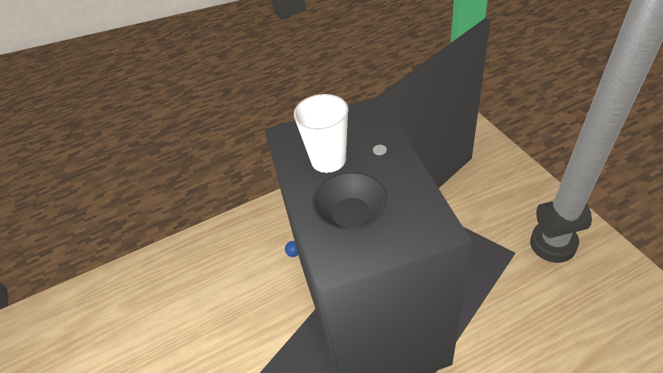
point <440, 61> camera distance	102.3 cm
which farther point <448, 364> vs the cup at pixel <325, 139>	point <448, 364>
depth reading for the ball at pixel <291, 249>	121.5 cm
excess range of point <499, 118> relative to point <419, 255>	205.0 cm
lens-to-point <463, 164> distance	137.2 cm
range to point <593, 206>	230.0 cm
